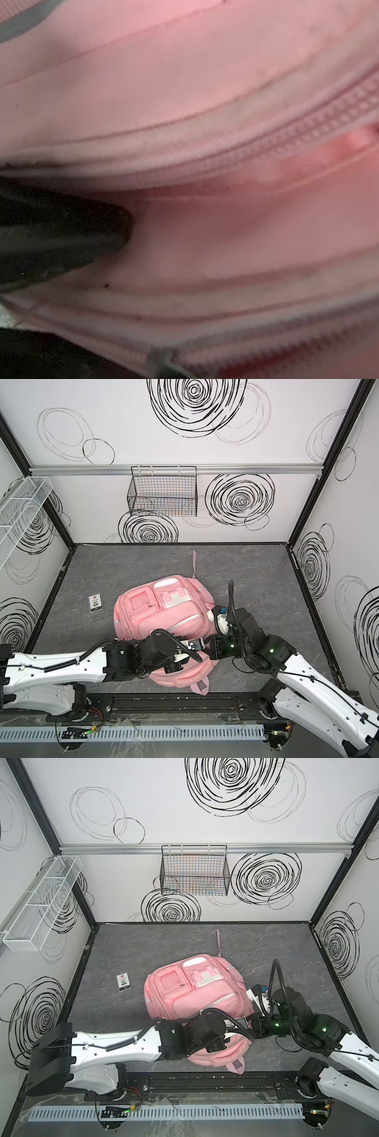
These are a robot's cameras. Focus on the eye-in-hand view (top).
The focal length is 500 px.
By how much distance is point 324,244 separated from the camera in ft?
0.266

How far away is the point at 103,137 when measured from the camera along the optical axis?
0.103 m

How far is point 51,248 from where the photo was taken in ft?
0.348

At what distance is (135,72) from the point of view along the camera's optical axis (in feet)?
0.343

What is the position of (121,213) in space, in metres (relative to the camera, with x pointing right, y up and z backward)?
(-0.016, -0.005, -0.114)

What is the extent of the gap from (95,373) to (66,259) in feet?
0.112

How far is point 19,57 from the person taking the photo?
139 mm

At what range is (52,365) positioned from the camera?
13.6 cm

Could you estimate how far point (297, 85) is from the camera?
75 millimetres

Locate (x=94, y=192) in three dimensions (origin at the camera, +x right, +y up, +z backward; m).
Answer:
(-0.023, 0.000, -0.117)

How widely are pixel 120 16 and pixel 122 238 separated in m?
0.048

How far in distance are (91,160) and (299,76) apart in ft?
0.157

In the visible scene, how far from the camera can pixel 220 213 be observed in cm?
9.6

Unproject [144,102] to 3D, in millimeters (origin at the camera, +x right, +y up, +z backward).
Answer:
(-9, 17, -100)

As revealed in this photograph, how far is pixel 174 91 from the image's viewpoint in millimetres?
95
